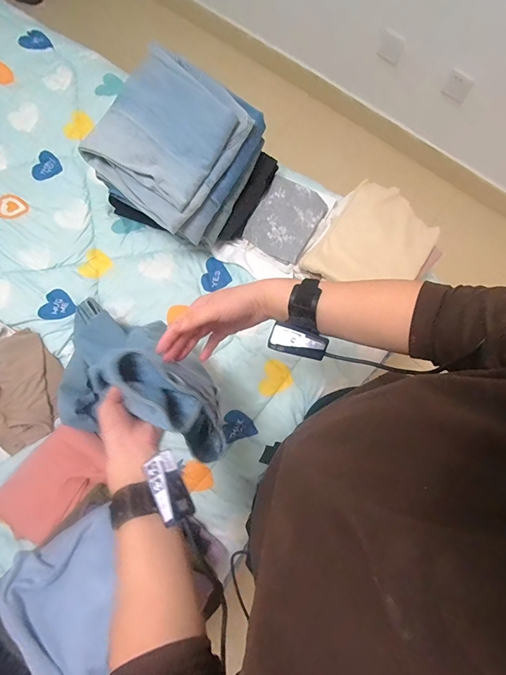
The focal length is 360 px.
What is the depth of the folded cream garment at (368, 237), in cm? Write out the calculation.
Edge pixels: (306, 249), (435, 249)
Real size ≈ 30.0 cm
Size in pixels = 435 - 306 = 129 px
Distance = focal length · real size / size in pixels = 360 · 30.0 / 129 = 83.7 cm
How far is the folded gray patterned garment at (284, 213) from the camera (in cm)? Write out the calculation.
Edge pixels: (306, 187), (266, 254)
Real size ≈ 19.4 cm
Size in pixels = √((306 - 266)² + (254 - 187)²) = 78 px
Distance = focal length · real size / size in pixels = 360 · 19.4 / 78 = 89.5 cm
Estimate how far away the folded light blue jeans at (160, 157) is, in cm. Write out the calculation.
Edge pixels: (114, 99), (236, 182)
Real size ≈ 30.2 cm
Size in pixels = √((236 - 114)² + (182 - 99)²) = 148 px
Distance = focal length · real size / size in pixels = 360 · 30.2 / 148 = 73.5 cm
